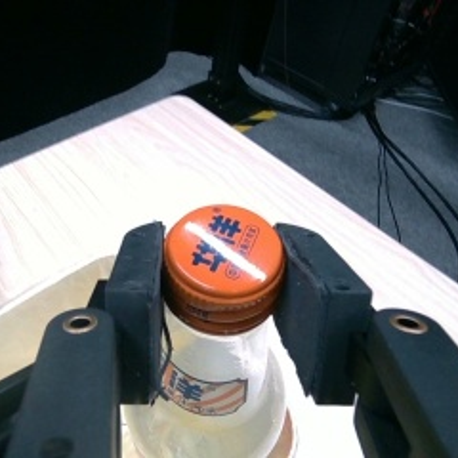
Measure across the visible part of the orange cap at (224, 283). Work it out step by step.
Physical size ≈ 2.9 cm
Edges: (224, 205), (224, 333)
Apparent size = 333 − 205 = 128 px
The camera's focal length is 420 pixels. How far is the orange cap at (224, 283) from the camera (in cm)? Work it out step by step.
Depth = focal length × physical size / apparent size = 420 × 2.9 / 128 = 9.5 cm
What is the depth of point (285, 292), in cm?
9.1
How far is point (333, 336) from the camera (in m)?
0.07
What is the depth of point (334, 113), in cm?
166.3
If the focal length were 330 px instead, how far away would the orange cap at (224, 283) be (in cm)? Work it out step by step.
Depth = focal length × physical size / apparent size = 330 × 2.9 / 128 = 7.5 cm
